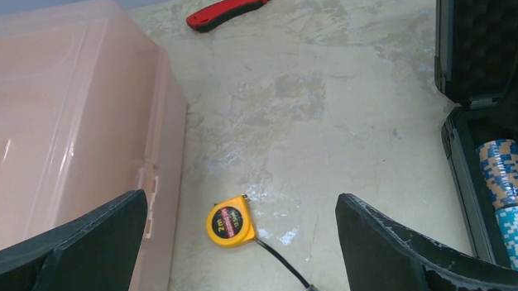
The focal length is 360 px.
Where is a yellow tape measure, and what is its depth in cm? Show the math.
Location: (231, 231)
Opposite edges: (223, 202), (235, 247)
Size in the image = √((235 − 223)² + (247 − 202)²) = 47 px
Actual size ≈ 5.6 cm
Distance = focal length × actual size ÷ size in the image = 360 × 5.6 ÷ 47 = 42.9 cm
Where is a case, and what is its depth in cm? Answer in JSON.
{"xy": [53, 130], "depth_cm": 31.2}
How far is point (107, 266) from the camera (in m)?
0.109
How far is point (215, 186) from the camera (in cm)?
48.5
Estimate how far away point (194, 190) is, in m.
0.490
